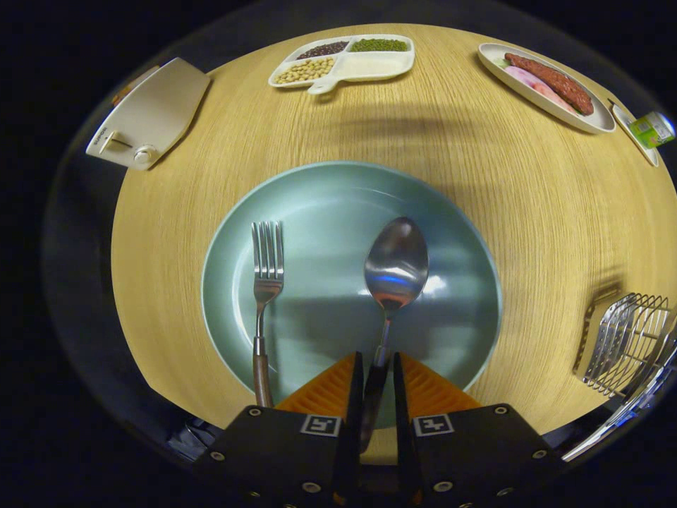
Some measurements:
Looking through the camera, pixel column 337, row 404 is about 0.083 meters away.
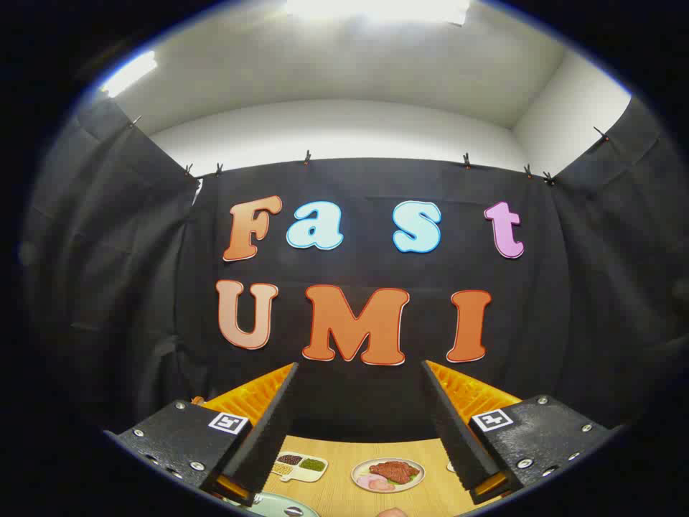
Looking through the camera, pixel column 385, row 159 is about 0.975 meters away.
